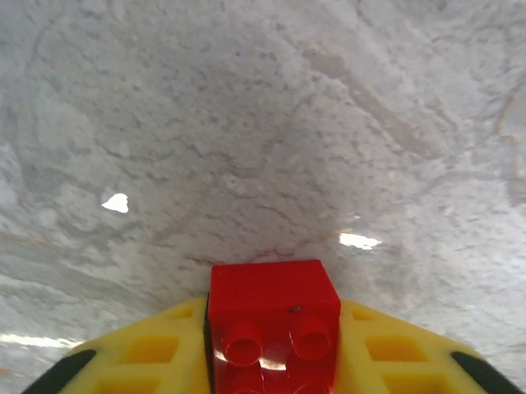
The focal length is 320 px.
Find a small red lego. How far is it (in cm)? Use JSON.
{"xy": [274, 311], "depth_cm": 7.5}
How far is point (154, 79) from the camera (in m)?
0.073
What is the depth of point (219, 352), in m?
0.062
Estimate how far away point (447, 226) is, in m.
0.098
